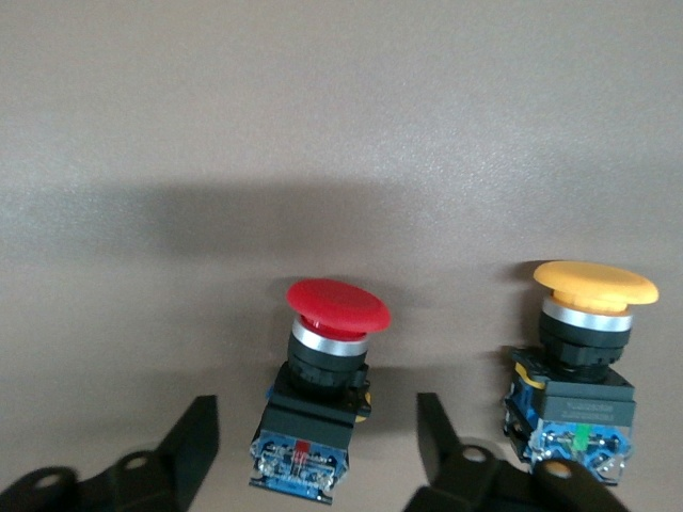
Input: Distance of the orange-capped button near (578, 363) relative to the surface at (651, 298)?
A. 8.6 inches B. 2.4 inches C. 1.3 inches D. 4.5 inches
Output: C. 1.3 inches
Input: Given 2 inches, is the orange-capped button near (578, 363) nearer the camera than that?
A. No B. Yes
Output: A. No
Input: What depth does the camera see the surface at (337, 66) at?
A. 8.9 inches B. 2.8 inches C. 4.2 inches D. 6.1 inches
Output: D. 6.1 inches
Input: I wonder if the surface at (651, 298) is further away from the camera than the surface at (51, 136).
A. No B. Yes
Output: A. No
Input: please estimate depth for the red-capped button near (320, 397)
A. 1.7 inches B. 11.0 inches C. 5.9 inches D. 3.2 inches
Output: C. 5.9 inches
Input: For this image, determine the depth of the surface at (355, 176).
A. 3.5 inches B. 1.9 inches C. 6.3 inches D. 1.0 inches
Output: C. 6.3 inches
